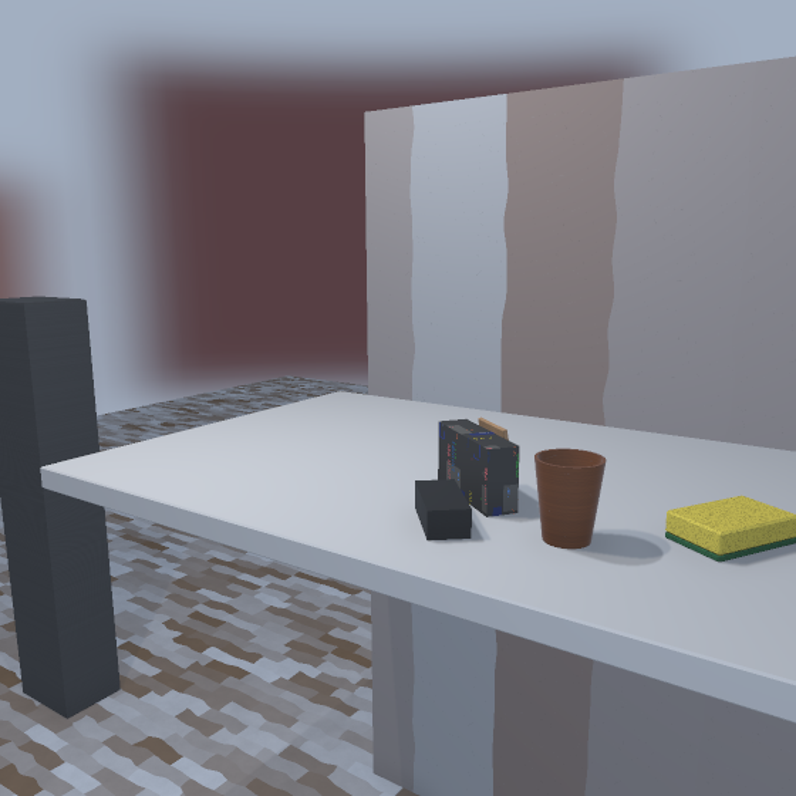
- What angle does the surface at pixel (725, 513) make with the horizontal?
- around 0 degrees
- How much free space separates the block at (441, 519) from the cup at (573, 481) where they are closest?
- around 6.5 centimeters
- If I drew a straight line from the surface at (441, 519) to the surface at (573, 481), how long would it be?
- around 13.2 centimeters
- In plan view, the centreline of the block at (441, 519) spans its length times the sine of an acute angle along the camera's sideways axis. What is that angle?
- around 6 degrees
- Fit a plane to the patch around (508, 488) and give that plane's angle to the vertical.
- around 0 degrees
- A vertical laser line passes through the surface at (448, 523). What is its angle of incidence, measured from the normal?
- around 90 degrees
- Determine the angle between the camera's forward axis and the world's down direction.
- around 79 degrees
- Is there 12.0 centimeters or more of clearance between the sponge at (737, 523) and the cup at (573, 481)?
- no
